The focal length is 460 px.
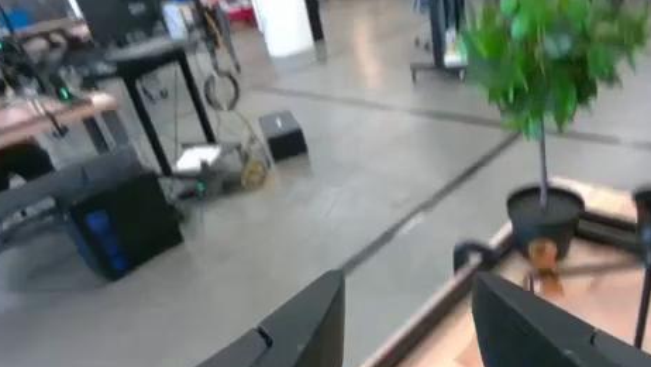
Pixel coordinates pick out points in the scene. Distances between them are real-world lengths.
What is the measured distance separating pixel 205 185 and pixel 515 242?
2.796m

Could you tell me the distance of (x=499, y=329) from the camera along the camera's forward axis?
0.085 metres

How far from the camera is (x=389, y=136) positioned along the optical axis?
350.2 centimetres

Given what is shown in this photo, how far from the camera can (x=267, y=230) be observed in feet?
8.755

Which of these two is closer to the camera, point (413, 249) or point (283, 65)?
point (413, 249)

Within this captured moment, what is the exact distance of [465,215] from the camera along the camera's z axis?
2.363 meters

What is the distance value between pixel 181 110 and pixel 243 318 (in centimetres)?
293.2

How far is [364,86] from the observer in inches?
184.32

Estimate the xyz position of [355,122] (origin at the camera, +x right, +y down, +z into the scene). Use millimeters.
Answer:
(264, -513, 3881)

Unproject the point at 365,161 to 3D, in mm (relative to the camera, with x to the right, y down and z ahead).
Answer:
(286, -150, 3192)

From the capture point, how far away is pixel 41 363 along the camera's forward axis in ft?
6.846

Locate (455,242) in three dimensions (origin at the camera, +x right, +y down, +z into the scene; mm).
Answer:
(643, 288, 2186)

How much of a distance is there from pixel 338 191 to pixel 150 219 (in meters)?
1.101

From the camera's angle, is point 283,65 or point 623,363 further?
point 283,65

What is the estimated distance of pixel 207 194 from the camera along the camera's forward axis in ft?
10.655

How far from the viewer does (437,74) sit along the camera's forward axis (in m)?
4.612

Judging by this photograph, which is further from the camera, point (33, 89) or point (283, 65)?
point (283, 65)

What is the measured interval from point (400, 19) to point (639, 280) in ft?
21.088

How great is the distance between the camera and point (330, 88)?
4862mm

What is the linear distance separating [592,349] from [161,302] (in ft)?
8.012

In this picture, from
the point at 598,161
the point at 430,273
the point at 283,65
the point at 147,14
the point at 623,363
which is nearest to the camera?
the point at 623,363

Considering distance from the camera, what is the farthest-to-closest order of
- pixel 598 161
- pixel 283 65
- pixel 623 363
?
pixel 283 65
pixel 598 161
pixel 623 363

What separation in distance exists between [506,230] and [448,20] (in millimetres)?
3771
